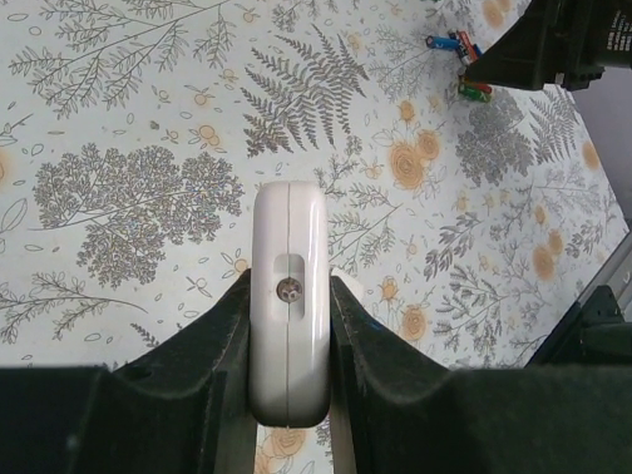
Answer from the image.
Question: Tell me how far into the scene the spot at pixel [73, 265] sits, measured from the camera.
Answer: Roughly 27.4 centimeters from the viewpoint.

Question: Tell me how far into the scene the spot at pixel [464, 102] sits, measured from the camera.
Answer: Roughly 52.4 centimeters from the viewpoint.

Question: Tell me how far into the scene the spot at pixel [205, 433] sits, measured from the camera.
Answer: Roughly 6.5 centimeters from the viewpoint.

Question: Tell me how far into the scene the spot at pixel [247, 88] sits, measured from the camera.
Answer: Roughly 36.4 centimeters from the viewpoint.

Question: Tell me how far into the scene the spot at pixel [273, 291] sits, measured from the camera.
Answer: Roughly 10.5 centimeters from the viewpoint.

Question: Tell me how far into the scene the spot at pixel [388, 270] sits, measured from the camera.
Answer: Roughly 41.5 centimeters from the viewpoint.

